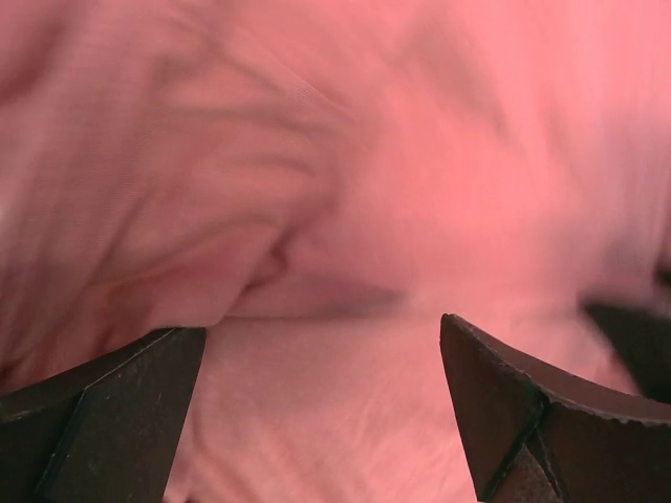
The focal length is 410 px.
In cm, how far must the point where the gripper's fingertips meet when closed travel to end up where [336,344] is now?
2.8

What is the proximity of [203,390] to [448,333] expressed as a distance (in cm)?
9.3

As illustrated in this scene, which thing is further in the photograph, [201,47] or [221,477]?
[221,477]

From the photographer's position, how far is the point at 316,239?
0.154m

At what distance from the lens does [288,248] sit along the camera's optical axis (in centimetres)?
15.2

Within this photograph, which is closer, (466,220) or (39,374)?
(39,374)

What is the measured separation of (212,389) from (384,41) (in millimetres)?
143

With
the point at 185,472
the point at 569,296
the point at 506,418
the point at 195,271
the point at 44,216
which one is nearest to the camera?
the point at 506,418

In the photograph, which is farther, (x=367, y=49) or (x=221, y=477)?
(x=221, y=477)

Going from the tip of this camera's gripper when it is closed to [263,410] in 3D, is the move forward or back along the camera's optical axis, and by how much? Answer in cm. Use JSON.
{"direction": "forward", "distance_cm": 1.9}

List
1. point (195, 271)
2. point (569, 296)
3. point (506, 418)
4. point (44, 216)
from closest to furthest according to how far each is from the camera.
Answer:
point (506, 418), point (44, 216), point (195, 271), point (569, 296)

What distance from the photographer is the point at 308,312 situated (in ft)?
0.535

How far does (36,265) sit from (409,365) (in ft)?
0.496

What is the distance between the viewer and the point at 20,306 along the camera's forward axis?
115 mm

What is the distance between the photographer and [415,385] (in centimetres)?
20.0

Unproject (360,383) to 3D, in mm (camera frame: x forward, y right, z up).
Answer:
(185, 8, -58)

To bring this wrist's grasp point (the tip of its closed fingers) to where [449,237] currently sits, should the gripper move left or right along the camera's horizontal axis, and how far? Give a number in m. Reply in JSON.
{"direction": "right", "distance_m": 0.055}

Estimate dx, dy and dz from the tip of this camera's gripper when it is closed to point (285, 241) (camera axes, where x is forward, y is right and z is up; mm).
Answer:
(2, -13, 29)

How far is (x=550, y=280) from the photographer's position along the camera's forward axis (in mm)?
220

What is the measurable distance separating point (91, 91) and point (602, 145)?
0.220 meters

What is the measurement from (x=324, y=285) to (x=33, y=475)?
0.108 meters

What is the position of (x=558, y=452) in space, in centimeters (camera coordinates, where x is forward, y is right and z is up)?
(7.0, 3.7, -3.4)

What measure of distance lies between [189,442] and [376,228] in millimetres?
112

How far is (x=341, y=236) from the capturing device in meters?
0.158

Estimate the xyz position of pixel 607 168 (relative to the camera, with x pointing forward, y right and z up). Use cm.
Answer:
(20.9, 13.7, 4.5)

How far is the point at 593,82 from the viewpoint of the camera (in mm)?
188

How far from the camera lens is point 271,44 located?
12.8 centimetres
